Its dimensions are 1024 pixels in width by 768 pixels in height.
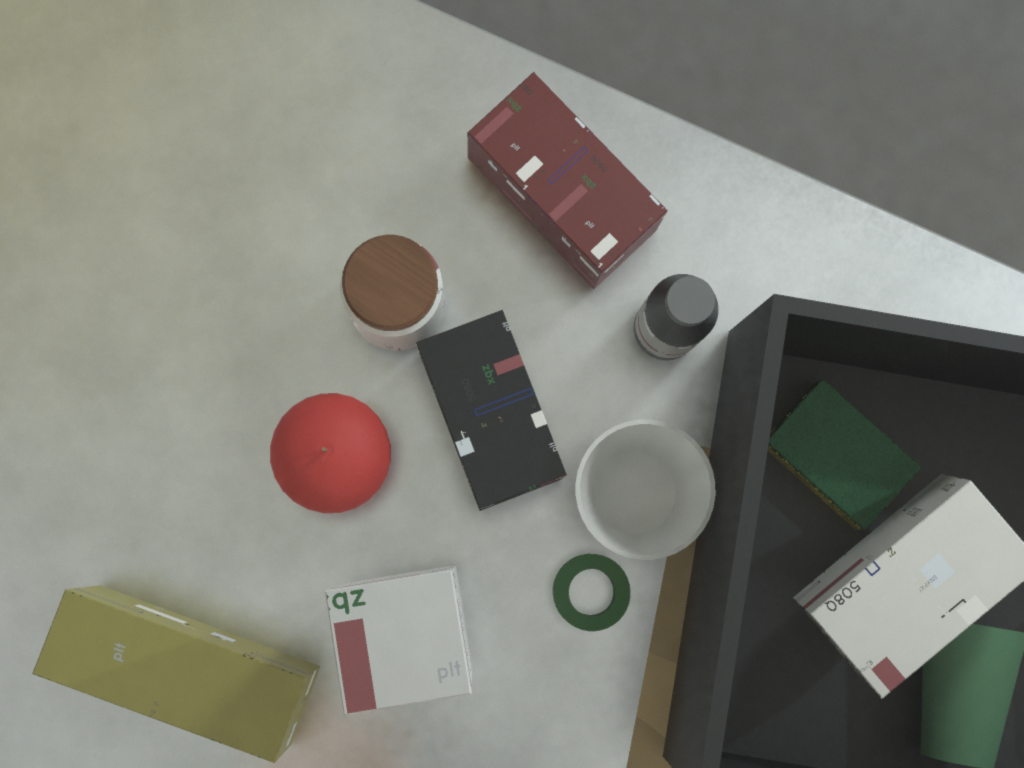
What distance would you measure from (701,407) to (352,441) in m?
0.252

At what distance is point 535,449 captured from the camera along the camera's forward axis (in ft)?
3.348

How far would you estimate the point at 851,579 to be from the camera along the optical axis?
97.1 cm

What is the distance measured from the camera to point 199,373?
109.6 cm

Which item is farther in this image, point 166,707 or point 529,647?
point 529,647

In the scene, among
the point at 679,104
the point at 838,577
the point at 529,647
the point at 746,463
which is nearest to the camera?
the point at 746,463

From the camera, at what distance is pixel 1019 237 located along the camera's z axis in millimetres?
1752

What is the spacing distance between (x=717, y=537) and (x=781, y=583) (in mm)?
114

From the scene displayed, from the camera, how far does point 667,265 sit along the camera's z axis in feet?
3.647

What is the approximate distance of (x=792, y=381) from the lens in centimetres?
110.2

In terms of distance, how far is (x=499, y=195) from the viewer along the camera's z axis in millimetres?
1114

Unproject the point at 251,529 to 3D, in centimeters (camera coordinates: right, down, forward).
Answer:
(-18.1, 10.1, 108.6)

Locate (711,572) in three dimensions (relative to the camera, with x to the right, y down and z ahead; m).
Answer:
(0.127, 0.120, 0.997)

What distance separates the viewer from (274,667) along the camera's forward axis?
986 millimetres

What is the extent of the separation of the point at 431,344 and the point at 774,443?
24.6cm

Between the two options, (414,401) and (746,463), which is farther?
(414,401)

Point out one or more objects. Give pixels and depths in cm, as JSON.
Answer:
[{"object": "box", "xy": [400, 640], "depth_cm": 88.5}, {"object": "cup", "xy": [969, 695], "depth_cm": 102.1}]

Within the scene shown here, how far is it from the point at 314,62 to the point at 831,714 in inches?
23.09
